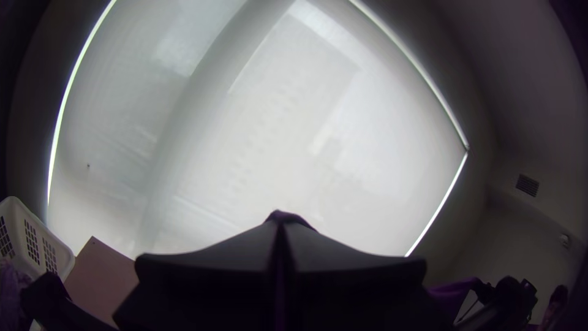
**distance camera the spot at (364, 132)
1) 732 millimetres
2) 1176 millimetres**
1)

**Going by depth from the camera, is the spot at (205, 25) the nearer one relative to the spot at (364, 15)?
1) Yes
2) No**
1)

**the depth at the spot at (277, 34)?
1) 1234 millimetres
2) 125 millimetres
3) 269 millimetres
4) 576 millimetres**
4)

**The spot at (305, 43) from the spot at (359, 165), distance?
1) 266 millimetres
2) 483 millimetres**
2)

